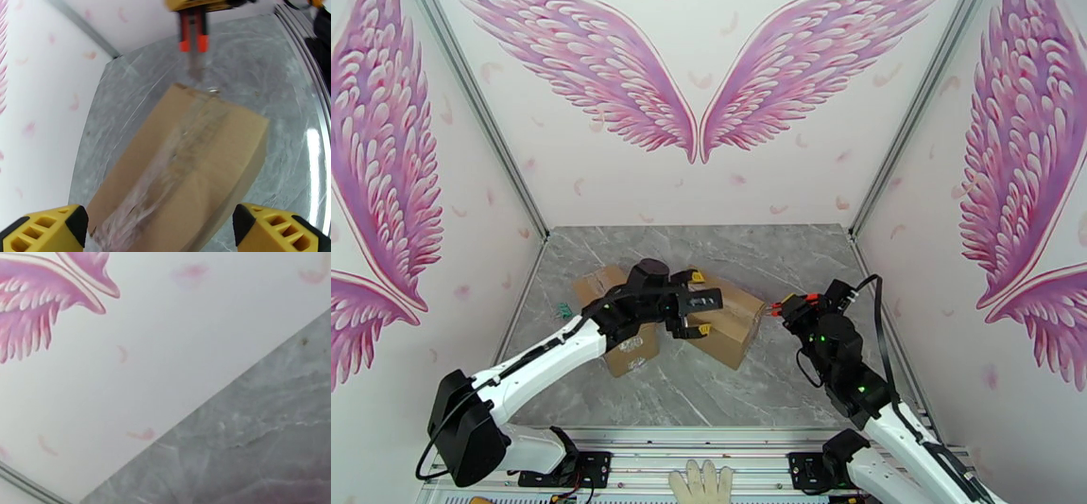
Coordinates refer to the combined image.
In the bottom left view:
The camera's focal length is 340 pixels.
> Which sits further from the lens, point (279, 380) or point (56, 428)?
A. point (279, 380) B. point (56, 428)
B
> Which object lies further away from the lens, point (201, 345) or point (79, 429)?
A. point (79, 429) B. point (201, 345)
A
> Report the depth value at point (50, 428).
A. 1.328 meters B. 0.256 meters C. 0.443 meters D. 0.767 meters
D
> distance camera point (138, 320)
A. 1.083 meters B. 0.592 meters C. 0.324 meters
B
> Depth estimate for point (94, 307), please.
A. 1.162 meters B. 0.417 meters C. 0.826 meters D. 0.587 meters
D
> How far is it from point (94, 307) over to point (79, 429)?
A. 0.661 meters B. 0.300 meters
B
